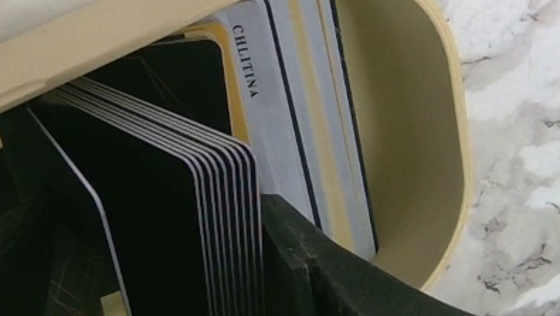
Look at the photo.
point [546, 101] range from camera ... 22.7 cm.
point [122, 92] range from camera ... 13.5 cm.
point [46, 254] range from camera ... 12.8 cm.
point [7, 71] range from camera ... 11.3 cm.
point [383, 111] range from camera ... 17.3 cm.
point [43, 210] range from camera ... 12.7 cm.
